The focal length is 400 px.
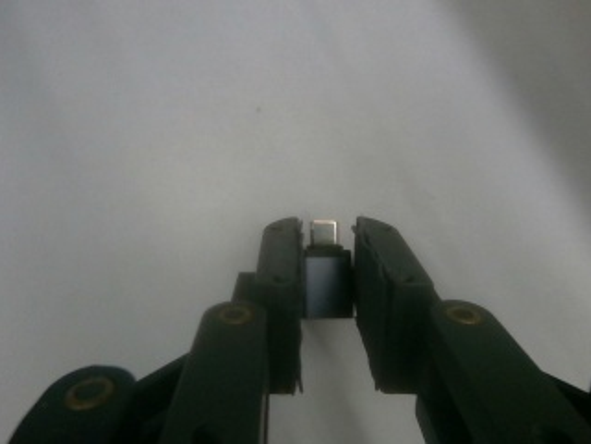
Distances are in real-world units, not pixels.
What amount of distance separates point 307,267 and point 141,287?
57 millimetres

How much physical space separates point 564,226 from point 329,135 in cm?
8.4

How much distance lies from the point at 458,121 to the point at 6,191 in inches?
5.84

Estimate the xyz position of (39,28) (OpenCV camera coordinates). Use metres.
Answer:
(-0.087, -0.066, 0.134)

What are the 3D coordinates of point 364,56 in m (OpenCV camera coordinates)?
(0.025, -0.059, 0.142)

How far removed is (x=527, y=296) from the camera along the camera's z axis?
0.127 meters

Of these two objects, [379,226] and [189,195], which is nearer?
[379,226]

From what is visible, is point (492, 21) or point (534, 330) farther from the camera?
point (492, 21)

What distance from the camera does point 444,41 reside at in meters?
0.147

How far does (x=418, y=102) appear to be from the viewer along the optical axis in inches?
5.51

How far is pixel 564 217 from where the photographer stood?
135 mm

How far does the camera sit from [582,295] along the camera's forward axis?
0.129 metres

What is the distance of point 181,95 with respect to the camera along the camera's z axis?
0.436 ft

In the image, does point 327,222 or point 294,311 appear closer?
point 294,311

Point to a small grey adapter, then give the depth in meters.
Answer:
(325, 282), 0.089 meters

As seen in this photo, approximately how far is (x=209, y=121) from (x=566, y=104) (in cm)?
12.7

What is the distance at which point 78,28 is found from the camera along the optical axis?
13.5 centimetres

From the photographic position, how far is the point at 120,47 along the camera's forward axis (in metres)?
0.135
